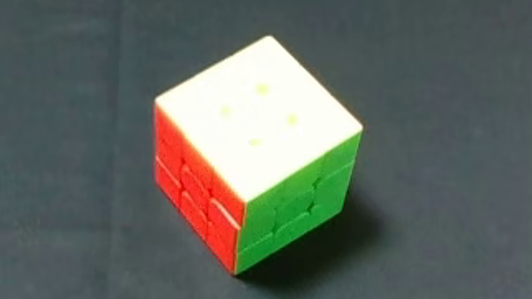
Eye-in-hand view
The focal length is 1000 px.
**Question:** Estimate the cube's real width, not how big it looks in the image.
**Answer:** about 3.0 inches

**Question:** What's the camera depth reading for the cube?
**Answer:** about 14.2 inches

